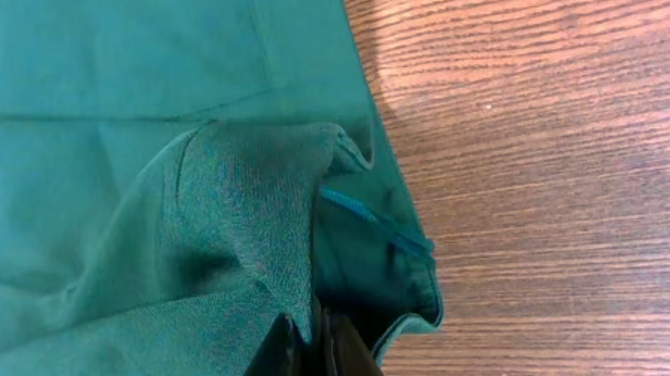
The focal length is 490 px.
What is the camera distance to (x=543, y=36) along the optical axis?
7.02 inches

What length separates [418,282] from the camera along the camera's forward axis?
0.650 ft

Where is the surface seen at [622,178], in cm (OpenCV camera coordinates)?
(10.3, -0.4, 17.4)

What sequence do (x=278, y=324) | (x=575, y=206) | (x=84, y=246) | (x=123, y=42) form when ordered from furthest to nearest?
(x=84, y=246) > (x=123, y=42) > (x=575, y=206) > (x=278, y=324)

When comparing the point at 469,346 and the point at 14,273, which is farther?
the point at 14,273

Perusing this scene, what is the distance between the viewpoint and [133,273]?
0.243 meters

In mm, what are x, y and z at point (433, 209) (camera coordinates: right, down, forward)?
(39, 8, 196)

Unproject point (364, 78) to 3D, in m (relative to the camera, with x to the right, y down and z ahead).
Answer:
(0.012, -0.046, 0.199)

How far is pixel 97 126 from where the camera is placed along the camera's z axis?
0.244m

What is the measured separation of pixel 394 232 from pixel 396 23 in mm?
85

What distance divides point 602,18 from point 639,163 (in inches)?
2.10

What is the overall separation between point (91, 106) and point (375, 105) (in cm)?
14.9

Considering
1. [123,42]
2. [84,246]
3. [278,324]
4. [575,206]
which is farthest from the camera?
[84,246]

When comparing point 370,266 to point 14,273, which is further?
point 14,273

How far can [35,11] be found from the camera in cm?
25.0

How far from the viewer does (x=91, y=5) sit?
0.237 meters

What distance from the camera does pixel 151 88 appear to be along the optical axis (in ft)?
0.754

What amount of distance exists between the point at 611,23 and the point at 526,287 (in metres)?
0.101

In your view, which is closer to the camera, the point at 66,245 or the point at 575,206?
the point at 575,206

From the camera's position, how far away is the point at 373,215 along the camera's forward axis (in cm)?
19.6

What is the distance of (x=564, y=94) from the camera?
17.8 centimetres

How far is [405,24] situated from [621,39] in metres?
0.078
